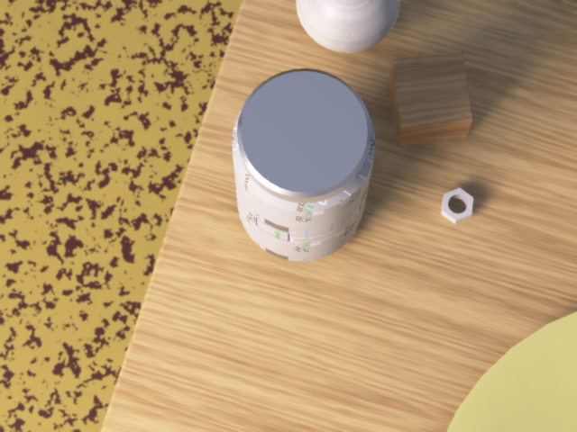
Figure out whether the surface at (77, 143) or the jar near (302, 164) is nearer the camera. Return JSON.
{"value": "jar near (302, 164)"}
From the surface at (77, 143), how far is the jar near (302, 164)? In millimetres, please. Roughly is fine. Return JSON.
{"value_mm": 1119}
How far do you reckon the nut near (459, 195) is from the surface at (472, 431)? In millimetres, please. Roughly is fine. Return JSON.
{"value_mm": 130}
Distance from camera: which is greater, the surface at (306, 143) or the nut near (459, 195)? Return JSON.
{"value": "nut near (459, 195)"}
